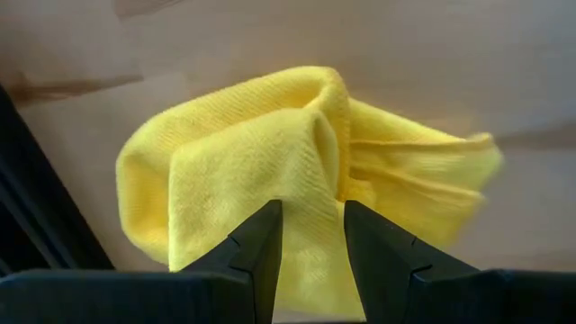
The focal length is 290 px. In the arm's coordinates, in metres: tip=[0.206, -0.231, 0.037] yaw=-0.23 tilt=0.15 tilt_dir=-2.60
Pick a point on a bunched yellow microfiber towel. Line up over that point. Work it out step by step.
Bunched yellow microfiber towel: pixel (298, 152)
Going straight down, the gripper lands at: (317, 215)
Offset right in the picture ≈ -0.007 m
Offset up in the picture ≈ 0.025 m
Picture right, in the arm's axes = (cos(yaw), sin(yaw)) = (cos(-0.23), sin(-0.23)) = (0.974, -0.228)
Picture up, in the arm's axes = (-sin(yaw), cos(yaw)) = (0.228, 0.974)
Move = offset right × picture right + offset up × picture up = -0.007 × (0.974, -0.228) + 0.025 × (0.228, 0.974) = (-0.001, 0.026) m
Goal = tip + move = (0.206, -0.231) + (-0.001, 0.026) = (0.205, -0.205) m
Length of the move = √((-0.001)² + 0.026²) = 0.026 m
Already lined up (within 0.02 m)? 0.026 ≥ 0.02, so no
